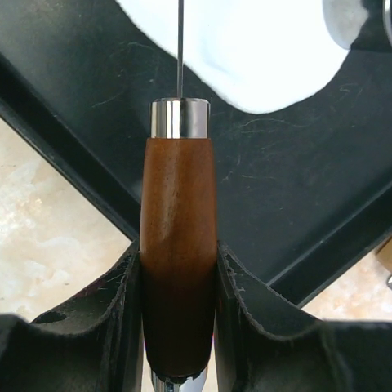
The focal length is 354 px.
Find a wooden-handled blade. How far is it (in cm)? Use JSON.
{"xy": [178, 205], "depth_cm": 11.1}
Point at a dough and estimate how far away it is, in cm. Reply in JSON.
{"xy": [254, 57], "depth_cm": 19.5}
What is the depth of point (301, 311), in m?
0.078
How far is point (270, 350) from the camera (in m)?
0.045
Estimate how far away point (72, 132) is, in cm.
19.2
